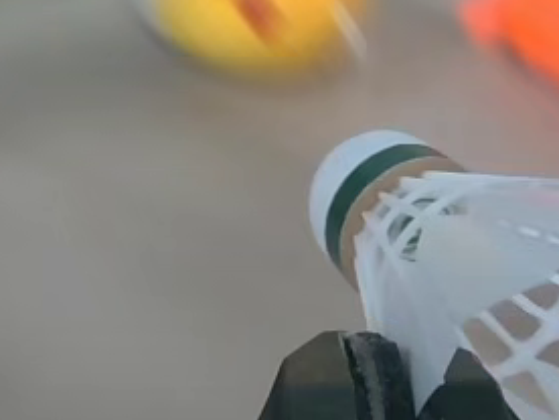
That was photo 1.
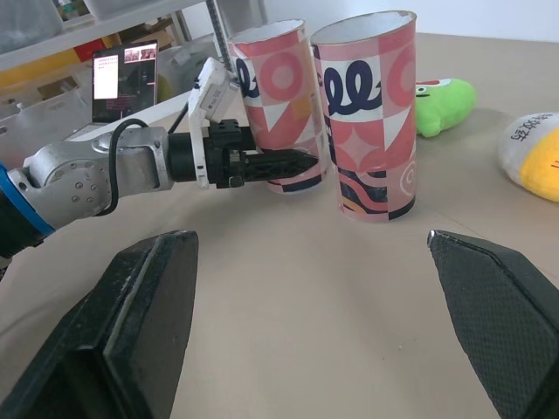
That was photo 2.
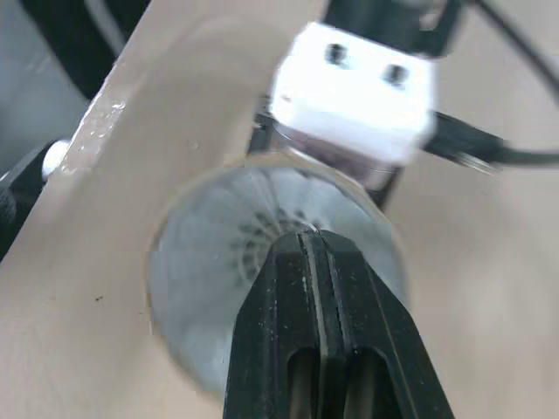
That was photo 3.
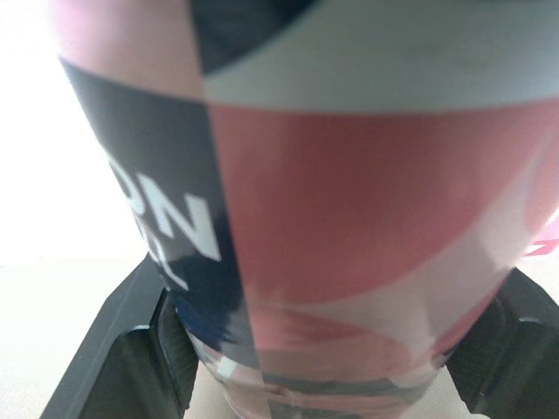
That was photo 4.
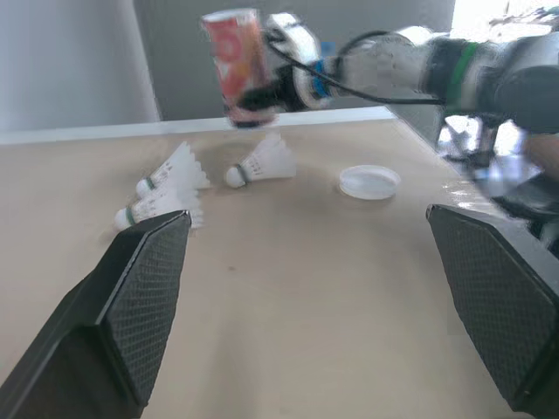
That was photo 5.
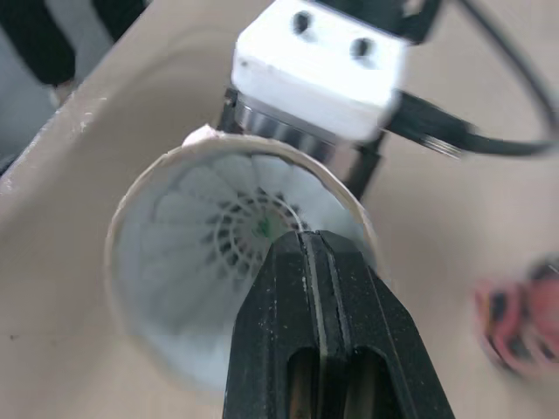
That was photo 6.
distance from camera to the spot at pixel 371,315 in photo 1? 0.100 m.
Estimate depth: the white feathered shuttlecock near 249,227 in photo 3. 0.110 m.
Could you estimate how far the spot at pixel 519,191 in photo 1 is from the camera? 0.114 m.
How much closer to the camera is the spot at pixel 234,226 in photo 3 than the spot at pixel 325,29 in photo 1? 0.132 m.
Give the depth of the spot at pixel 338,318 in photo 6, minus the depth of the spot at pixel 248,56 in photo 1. -0.182 m.
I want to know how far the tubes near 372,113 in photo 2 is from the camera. 0.230 m.
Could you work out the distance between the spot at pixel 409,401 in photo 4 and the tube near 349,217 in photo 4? 0.051 m.
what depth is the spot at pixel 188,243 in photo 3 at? 0.107 m.
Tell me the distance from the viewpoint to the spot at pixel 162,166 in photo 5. 0.380 m.
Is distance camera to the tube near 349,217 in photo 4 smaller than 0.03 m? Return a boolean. False
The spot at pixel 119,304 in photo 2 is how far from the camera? 0.061 m.
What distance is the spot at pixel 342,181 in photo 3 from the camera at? 0.106 m.
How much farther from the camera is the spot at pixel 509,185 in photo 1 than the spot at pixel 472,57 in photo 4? 0.079 m.
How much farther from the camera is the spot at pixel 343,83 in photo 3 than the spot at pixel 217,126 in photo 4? 0.053 m.
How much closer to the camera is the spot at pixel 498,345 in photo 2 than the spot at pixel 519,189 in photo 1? 0.044 m.
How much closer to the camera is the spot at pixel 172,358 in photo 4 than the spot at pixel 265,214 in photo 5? 0.284 m.
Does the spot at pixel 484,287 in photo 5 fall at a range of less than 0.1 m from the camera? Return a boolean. True
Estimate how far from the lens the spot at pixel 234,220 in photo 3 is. 0.110 m.
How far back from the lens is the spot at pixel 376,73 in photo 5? 0.358 m.
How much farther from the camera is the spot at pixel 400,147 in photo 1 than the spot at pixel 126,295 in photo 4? 0.056 m.
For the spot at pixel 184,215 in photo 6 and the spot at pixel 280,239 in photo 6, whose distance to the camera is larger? The spot at pixel 184,215 in photo 6.
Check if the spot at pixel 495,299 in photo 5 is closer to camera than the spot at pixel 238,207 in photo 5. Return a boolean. True
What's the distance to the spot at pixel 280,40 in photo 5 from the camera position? 0.403 m.
